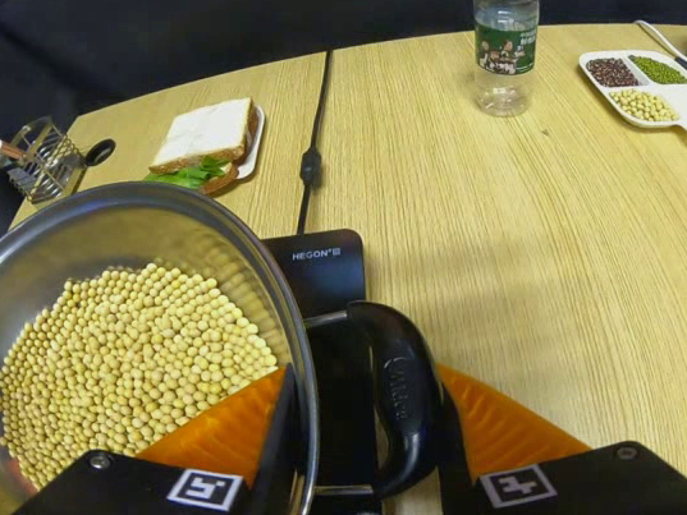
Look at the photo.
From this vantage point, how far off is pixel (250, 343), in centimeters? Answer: The camera is 19.3 cm from pixel (250, 343).
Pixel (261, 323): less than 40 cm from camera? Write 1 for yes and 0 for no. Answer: 1
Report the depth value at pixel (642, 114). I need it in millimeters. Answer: Somewhere near 302 mm.
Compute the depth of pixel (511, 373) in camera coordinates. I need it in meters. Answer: It's roughly 0.238 m from the lens.
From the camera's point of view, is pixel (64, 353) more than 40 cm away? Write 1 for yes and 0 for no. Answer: 0
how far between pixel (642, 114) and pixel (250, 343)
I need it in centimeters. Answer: ~41.0 cm
